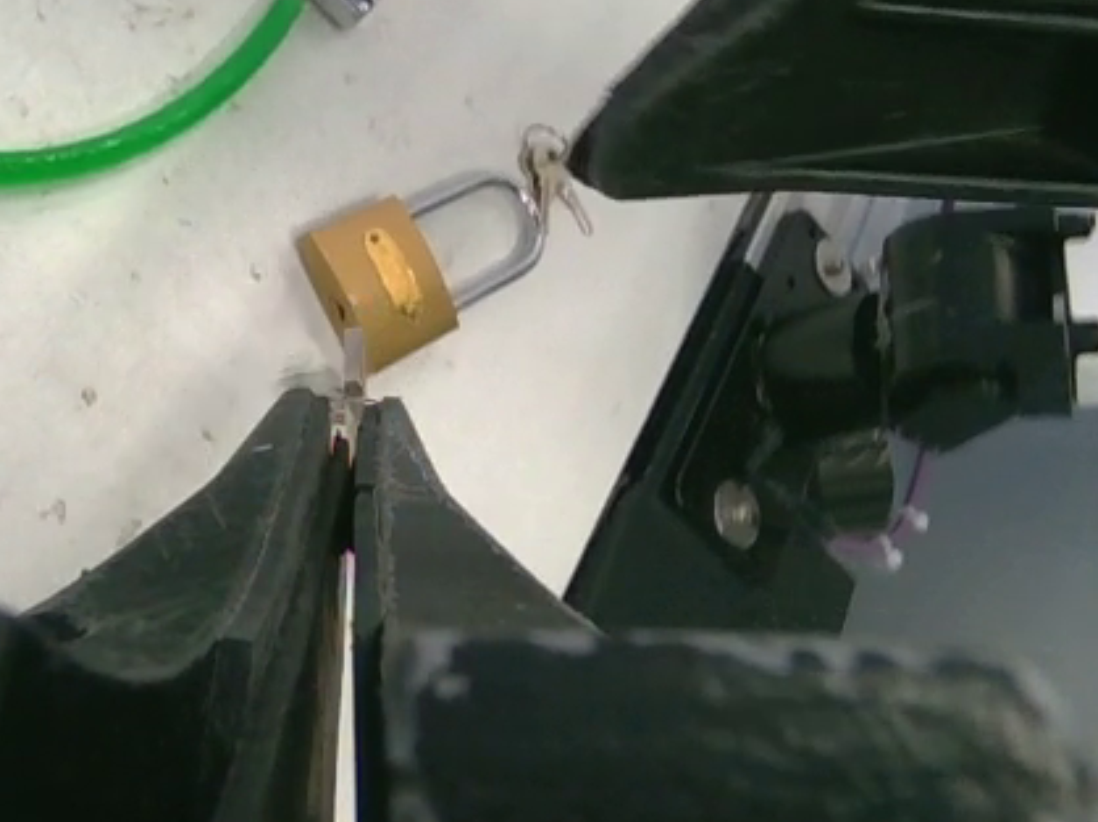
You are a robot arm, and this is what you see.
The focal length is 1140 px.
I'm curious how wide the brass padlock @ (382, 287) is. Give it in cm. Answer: 5.0 cm
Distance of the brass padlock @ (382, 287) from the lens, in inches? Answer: 16.4 in
